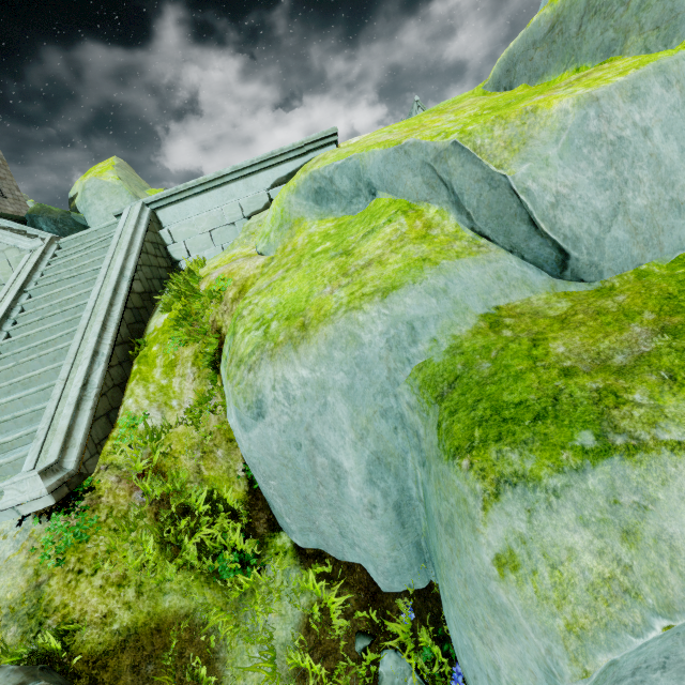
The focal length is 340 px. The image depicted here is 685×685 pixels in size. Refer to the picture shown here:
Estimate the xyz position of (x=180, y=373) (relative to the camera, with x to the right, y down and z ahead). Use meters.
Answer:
(-2.72, 0.51, 5.75)

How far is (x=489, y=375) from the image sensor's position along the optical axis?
2840mm

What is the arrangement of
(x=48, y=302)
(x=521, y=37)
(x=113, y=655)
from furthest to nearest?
(x=48, y=302) → (x=521, y=37) → (x=113, y=655)

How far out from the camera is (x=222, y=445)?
505 cm

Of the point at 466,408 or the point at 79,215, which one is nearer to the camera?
the point at 466,408

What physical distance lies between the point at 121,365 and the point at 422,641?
5723mm

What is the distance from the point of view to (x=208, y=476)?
187 inches

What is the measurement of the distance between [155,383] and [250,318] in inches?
95.7

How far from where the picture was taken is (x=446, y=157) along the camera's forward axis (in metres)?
3.85

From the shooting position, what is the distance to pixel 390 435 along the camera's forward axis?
3.43 metres

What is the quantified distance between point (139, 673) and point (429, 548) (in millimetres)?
3021

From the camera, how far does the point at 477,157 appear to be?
3.46m

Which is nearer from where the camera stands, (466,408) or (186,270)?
(466,408)

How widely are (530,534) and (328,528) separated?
235 cm

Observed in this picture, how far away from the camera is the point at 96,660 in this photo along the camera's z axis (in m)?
3.24

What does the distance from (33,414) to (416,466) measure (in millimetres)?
5708

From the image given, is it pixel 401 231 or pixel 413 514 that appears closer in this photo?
pixel 413 514

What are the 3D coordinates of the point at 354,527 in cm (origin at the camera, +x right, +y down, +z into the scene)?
(13, 194, 360)

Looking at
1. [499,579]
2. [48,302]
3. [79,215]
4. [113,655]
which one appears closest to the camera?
[499,579]

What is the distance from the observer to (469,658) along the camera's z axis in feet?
8.29

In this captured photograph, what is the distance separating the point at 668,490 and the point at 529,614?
109cm

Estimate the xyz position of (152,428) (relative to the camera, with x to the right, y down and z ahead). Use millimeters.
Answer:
(-2728, 1237, 4918)

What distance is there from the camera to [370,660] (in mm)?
3387
